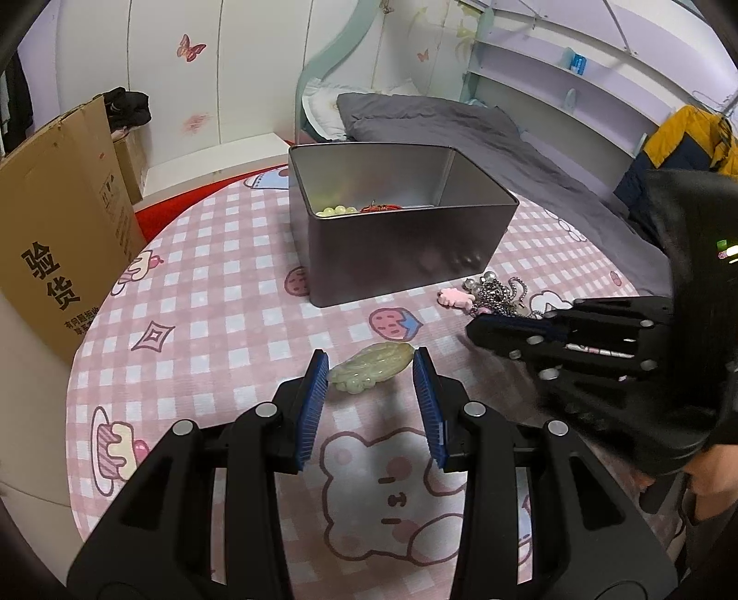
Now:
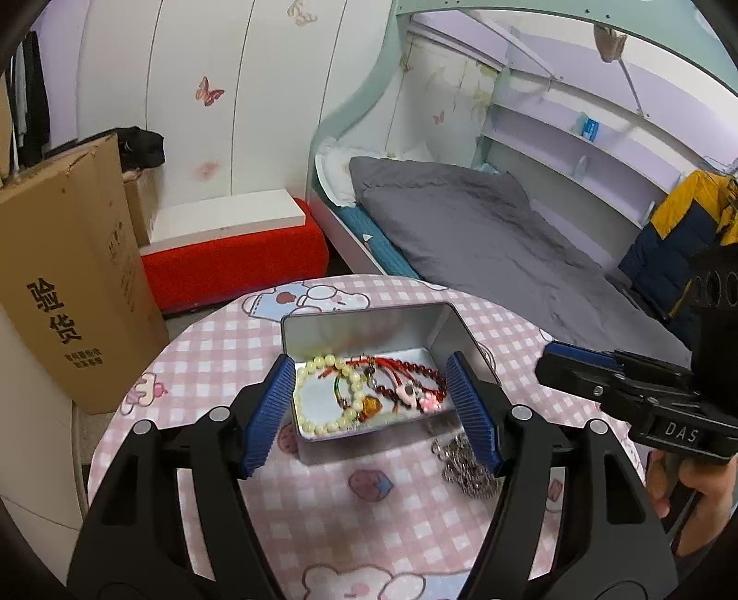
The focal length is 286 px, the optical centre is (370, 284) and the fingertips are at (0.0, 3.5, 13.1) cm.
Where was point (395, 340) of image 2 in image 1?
[404, 194]
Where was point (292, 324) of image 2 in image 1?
[301, 155]
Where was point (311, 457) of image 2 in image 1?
[323, 298]
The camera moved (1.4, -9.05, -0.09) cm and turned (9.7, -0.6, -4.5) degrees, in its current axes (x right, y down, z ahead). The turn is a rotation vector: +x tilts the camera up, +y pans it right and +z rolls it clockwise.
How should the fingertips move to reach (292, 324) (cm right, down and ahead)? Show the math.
Match in image 1: (301, 155)
Lens distortion: too large to triangulate
Depth by eye: about 20.0 cm
Right of the camera: about -5.7 cm
Down from the camera: about 2.9 cm
From the fingertips = (right, down, depth) - fingertips = (-5.7, 2.9, 20.0) - (0.0, 3.5, 13.1) = (-5.7, -0.6, 6.9) cm
Between the fingers? no
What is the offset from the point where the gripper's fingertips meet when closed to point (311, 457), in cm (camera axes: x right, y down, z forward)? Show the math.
Match in image 1: (323, 298)
Lens distortion: too large to triangulate
Depth by eye: about 15.8 cm
Right of the camera: about -3.9 cm
Down from the camera: about 11.2 cm
From the fingertips = (right, down, depth) - fingertips = (-3.9, 11.2, 15.8) - (0.0, 3.5, 13.1) = (-3.9, 7.7, 2.7) cm
Between the fingers? no
